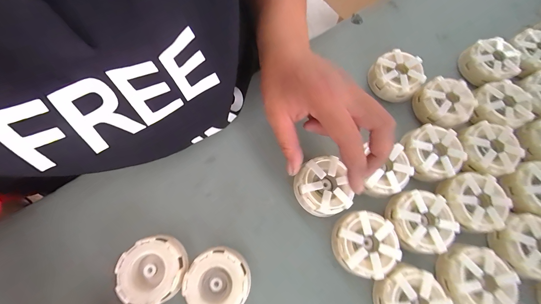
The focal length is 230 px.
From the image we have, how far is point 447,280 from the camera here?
0.225 meters

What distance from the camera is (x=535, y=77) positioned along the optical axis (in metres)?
0.278

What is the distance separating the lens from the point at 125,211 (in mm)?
252

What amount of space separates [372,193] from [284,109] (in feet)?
0.445

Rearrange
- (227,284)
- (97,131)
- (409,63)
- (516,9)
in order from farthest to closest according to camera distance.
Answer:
(516,9)
(409,63)
(227,284)
(97,131)

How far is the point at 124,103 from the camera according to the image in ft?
0.660

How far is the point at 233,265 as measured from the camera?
22.5cm

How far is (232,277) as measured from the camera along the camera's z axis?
222mm

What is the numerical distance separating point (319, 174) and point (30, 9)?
0.245 m

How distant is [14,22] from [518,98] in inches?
18.01

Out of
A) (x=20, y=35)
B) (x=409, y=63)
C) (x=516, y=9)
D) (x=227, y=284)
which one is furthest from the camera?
(x=516, y=9)

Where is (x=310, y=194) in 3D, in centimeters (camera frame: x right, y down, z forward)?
(4.1, 4.3, 23.8)

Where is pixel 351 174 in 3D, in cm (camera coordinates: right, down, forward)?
(6.9, 1.9, 19.9)

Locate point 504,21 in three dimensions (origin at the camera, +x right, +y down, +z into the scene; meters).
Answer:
(0.400, -0.223, 0.398)

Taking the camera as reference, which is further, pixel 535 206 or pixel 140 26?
pixel 535 206

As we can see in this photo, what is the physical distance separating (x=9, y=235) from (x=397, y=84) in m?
0.467

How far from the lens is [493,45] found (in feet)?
0.952

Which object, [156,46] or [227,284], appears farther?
[227,284]

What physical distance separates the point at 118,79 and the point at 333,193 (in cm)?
21.9

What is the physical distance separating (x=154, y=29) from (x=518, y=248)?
1.230 ft

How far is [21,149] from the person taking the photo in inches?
6.69

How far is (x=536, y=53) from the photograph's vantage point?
0.286 meters

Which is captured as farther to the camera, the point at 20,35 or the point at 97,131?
the point at 97,131
